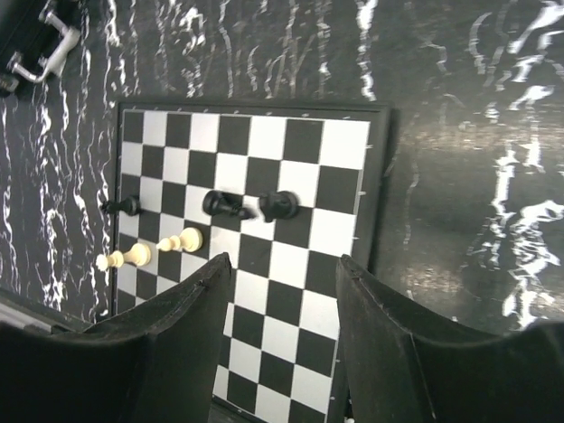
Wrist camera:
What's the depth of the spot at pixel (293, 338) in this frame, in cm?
About 31.5 cm from the camera.

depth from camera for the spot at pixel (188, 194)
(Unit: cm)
About 36.2 cm from the camera.

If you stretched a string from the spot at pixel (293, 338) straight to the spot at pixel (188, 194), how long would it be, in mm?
Approximately 174 mm.

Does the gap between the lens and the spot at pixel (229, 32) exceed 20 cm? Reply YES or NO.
YES.

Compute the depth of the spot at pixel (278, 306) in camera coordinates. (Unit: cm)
Somewhere near 31.9 cm.

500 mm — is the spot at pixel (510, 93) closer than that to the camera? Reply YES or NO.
YES.

